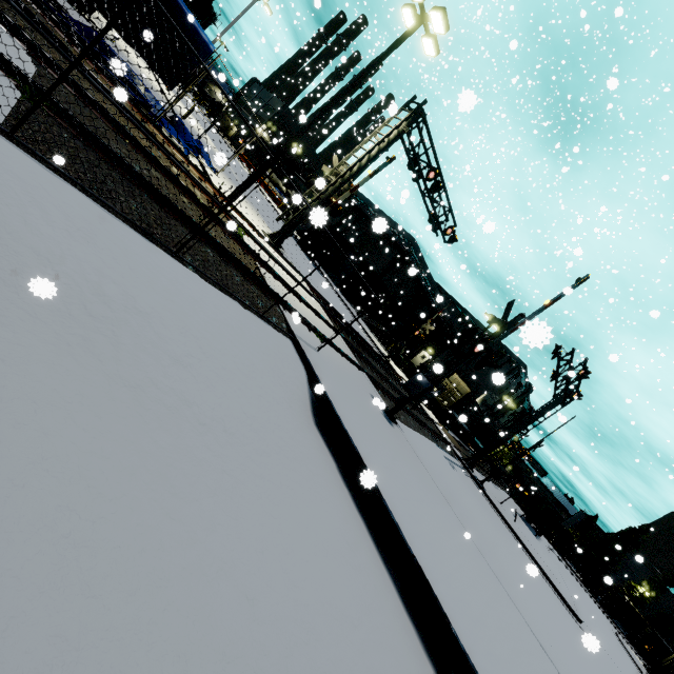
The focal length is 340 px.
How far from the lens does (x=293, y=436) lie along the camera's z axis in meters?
5.12

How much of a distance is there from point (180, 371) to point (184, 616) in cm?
223

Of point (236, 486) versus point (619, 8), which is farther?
point (619, 8)

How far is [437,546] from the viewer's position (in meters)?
5.93

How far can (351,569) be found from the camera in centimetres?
410

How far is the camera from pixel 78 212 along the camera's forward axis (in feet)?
12.1

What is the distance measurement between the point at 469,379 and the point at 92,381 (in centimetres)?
6313

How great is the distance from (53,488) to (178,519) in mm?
893

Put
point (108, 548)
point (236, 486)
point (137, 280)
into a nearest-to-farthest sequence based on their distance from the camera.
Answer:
point (108, 548) → point (236, 486) → point (137, 280)

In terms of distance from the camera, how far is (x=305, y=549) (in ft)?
11.9

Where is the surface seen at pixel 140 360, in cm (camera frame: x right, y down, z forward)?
(-195, 24, 335)

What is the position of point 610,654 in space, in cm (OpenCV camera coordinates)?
(1731, 2011, 2134)

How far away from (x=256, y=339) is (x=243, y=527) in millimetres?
3222

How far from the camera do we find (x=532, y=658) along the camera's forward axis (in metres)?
6.15

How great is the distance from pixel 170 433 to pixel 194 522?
844 mm

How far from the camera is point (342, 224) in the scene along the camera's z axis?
4697 centimetres

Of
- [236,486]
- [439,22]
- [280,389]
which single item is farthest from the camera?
[439,22]

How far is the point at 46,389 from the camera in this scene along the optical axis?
242 centimetres

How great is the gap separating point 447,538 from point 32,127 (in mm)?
9098

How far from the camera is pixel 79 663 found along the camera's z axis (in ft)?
5.36

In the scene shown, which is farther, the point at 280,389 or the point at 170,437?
the point at 280,389

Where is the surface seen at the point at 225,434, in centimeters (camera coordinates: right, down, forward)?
(-126, 110, 382)
